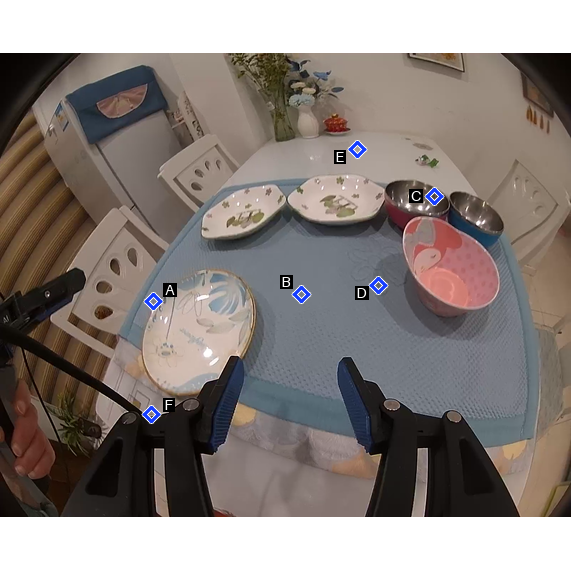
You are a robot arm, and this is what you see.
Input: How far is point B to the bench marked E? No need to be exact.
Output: 25 inches
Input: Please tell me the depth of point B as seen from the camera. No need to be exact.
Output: 12 inches
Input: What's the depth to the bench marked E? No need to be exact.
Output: 23 inches
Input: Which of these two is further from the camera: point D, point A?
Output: Point A
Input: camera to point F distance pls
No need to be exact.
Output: 11 inches
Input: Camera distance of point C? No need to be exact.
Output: 12 inches
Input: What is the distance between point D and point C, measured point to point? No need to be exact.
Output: 8 inches
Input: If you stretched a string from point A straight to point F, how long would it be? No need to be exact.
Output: 9 inches
